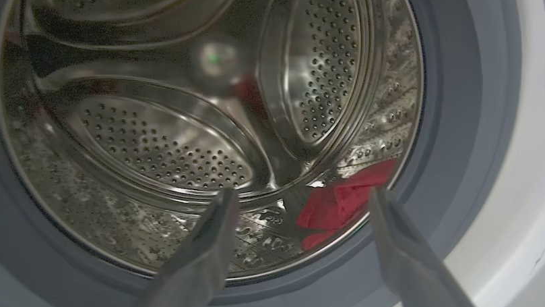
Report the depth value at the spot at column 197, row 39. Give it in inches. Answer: That's 20.3 in.
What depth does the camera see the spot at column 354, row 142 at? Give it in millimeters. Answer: 606 mm or so.
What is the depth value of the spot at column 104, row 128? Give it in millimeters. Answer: Roughly 563 mm.
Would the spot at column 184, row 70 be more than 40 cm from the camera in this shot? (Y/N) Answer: Y
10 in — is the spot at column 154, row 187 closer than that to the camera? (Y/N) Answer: N
